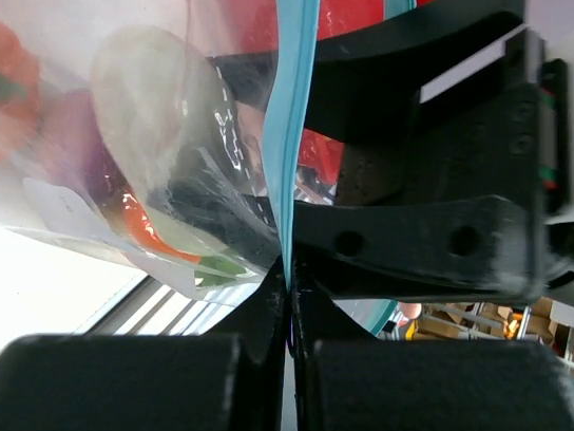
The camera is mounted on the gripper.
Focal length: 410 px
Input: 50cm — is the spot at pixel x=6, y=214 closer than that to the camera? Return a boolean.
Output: True
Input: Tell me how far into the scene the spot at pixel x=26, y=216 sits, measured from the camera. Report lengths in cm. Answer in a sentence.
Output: Looking through the camera, the spot at pixel x=26, y=216 is about 26.4cm away.
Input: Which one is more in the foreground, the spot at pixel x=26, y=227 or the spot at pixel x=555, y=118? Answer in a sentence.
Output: Of the spot at pixel x=26, y=227 and the spot at pixel x=555, y=118, the one in front from the camera's view is the spot at pixel x=555, y=118.
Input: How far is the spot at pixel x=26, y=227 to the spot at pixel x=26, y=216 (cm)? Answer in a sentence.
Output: A string stretched from the spot at pixel x=26, y=227 to the spot at pixel x=26, y=216 would measure 1.0cm.
